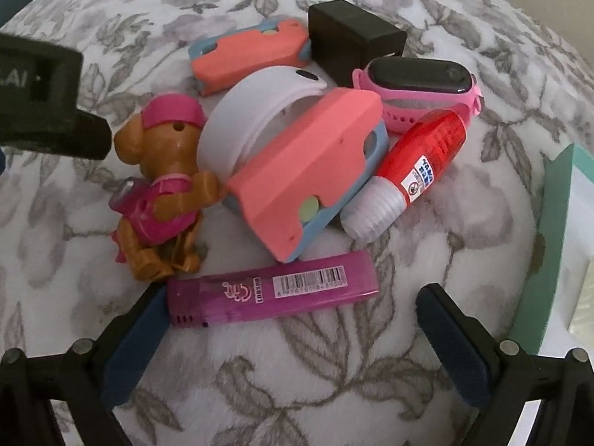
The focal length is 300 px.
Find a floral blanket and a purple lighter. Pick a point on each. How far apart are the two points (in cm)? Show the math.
Floral blanket: pixel (287, 402), depth ≈ 9.1 cm
Purple lighter: pixel (270, 294), depth ≈ 10.0 cm
Offset across the image ≈ 4.3 cm
Depth offset = 10.0 − 9.1 = 0.9 cm
Total distance = √(offset across the image² + depth offset²) = √(4.3² + 0.9²) = 4.4 cm
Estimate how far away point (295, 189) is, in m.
0.093
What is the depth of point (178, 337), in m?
0.102
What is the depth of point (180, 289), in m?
0.102
